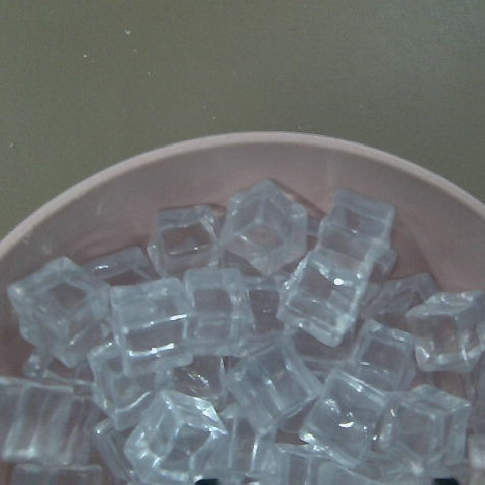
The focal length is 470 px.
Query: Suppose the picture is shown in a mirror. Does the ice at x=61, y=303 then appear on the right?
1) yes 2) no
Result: 1)
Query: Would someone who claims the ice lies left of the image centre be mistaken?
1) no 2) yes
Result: 1)
